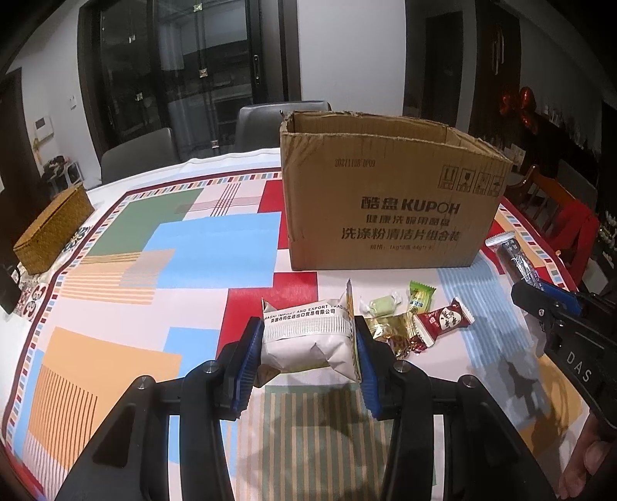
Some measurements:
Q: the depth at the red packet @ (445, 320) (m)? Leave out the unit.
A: 0.187
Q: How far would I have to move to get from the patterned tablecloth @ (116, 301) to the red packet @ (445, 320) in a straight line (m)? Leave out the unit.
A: 0.380
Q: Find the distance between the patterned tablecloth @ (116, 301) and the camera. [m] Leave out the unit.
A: 0.234
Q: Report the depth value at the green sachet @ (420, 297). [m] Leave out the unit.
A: 0.210
